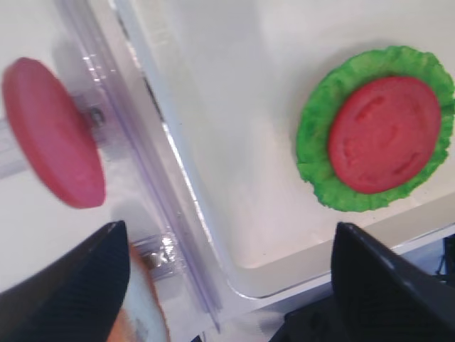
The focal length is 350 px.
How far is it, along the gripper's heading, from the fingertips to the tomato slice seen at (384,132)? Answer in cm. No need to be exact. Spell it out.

twelve centimetres

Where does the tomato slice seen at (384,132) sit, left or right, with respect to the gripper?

right

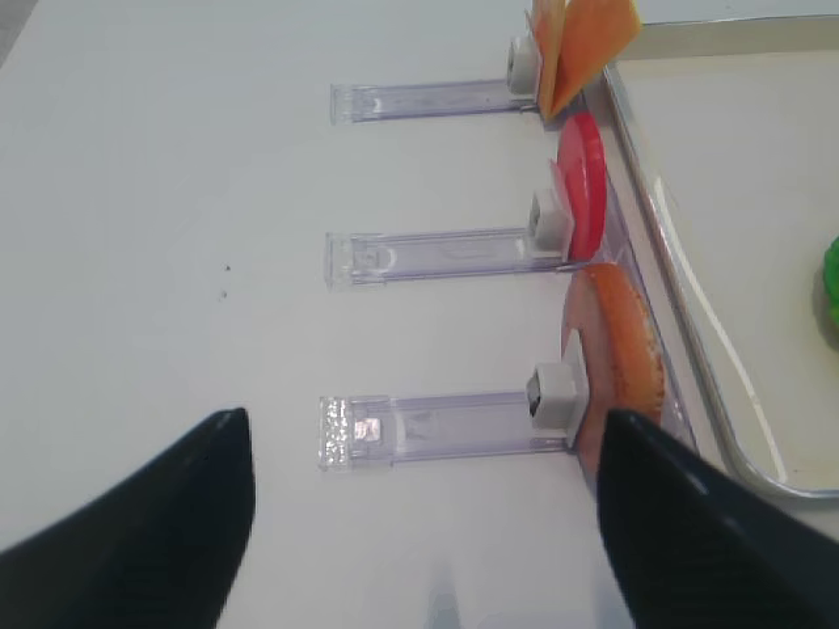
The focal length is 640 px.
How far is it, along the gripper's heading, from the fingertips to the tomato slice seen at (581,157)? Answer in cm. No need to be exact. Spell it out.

twenty-three centimetres

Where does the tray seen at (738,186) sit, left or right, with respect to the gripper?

right

